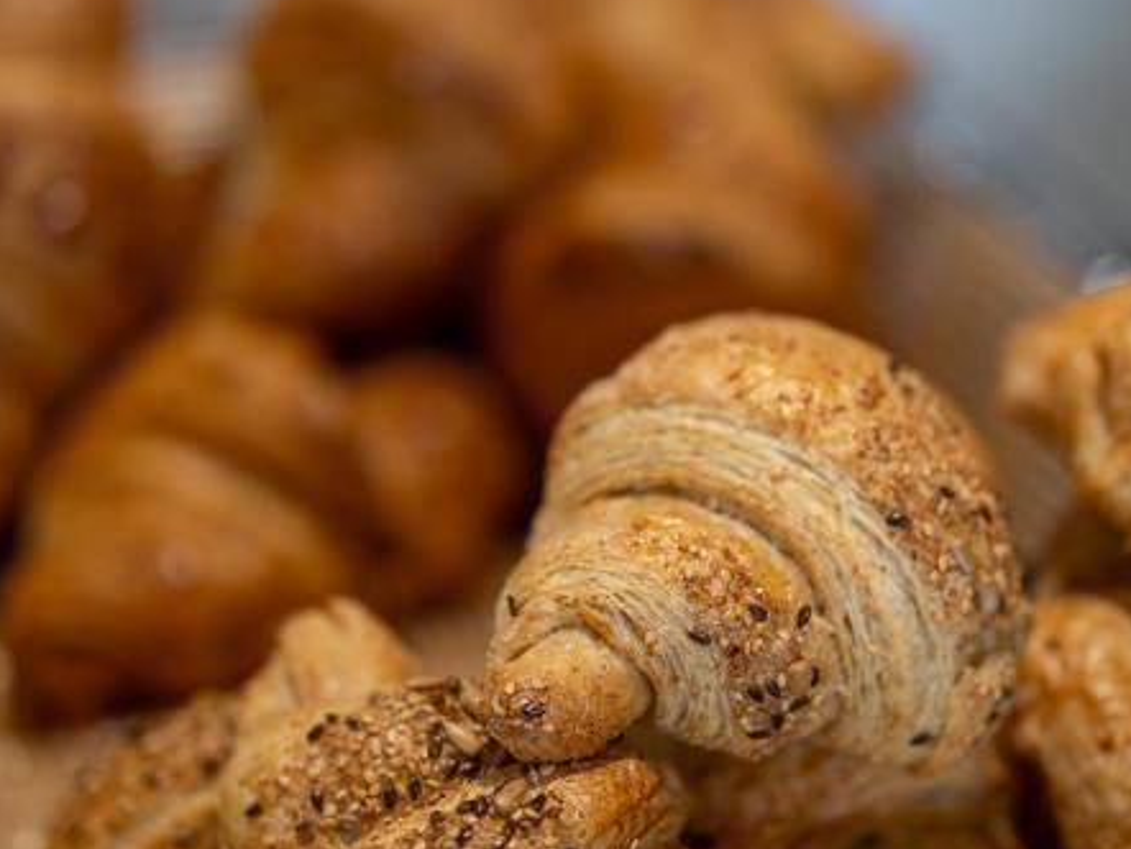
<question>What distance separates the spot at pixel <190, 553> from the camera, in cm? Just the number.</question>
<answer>77.1</answer>
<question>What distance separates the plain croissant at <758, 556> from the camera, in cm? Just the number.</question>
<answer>59.5</answer>
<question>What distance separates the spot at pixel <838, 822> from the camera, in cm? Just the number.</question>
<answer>62.9</answer>
